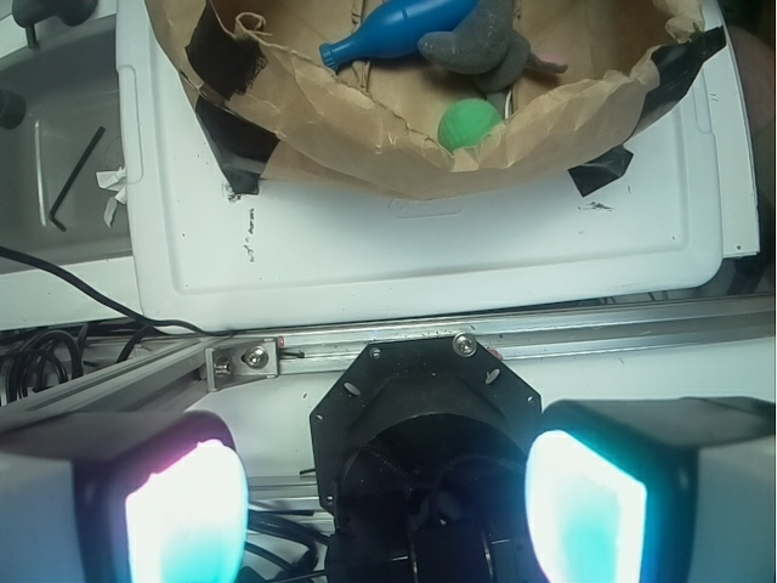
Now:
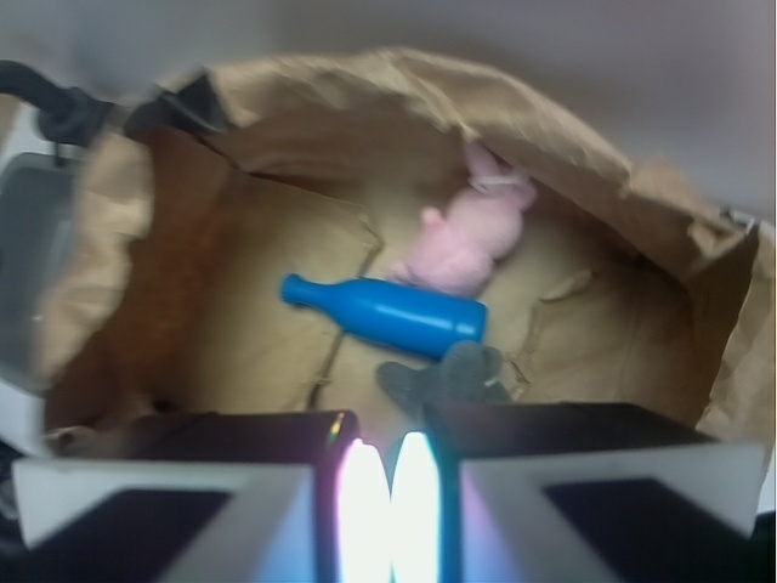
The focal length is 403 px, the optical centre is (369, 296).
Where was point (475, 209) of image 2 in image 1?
out of view
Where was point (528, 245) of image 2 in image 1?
out of view
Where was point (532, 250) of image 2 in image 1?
out of view
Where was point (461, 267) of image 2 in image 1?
out of view
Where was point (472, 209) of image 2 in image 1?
out of view
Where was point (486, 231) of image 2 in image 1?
out of view
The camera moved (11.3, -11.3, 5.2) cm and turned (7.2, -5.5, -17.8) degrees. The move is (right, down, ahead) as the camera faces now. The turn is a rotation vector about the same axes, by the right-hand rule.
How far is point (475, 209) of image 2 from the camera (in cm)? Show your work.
Same point in image 1: out of view, so can't triangulate
Depth ≈ 19.5 cm
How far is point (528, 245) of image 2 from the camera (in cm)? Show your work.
Same point in image 1: out of view, so can't triangulate
Depth ≈ 22.6 cm
